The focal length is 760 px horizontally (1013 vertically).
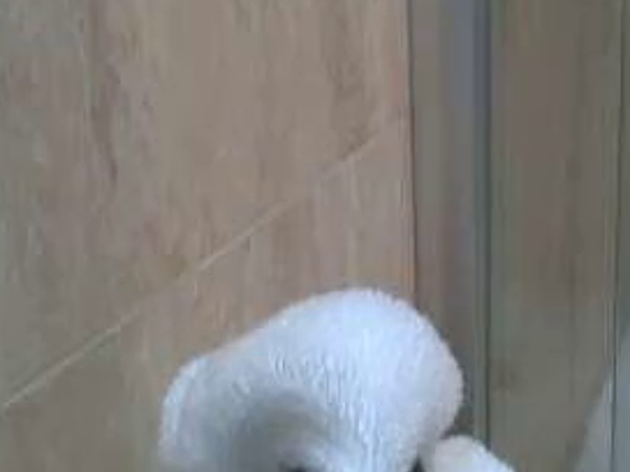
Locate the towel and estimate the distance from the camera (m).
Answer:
(318, 399), 0.171 m

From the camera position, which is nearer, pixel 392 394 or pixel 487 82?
pixel 392 394

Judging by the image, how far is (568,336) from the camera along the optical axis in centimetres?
47.3

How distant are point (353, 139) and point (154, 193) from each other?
0.140 meters

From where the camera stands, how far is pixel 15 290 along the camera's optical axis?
242mm

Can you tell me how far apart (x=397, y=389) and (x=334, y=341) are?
0.66 inches

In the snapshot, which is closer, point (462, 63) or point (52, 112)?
point (52, 112)

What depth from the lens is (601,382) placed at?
0.471 m

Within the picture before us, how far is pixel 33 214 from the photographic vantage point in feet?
0.797

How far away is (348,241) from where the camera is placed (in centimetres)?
40.4

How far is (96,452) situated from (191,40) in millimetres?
121

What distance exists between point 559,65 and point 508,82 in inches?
1.16

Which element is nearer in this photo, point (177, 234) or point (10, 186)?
point (10, 186)

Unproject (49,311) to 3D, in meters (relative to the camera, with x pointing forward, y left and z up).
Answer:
(0.253, 0.089, -0.019)

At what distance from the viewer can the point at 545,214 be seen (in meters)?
0.460

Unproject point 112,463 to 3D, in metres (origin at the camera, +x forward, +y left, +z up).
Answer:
(0.285, 0.076, -0.064)

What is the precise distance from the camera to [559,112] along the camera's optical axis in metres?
0.441

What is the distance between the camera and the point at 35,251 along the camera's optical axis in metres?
0.245
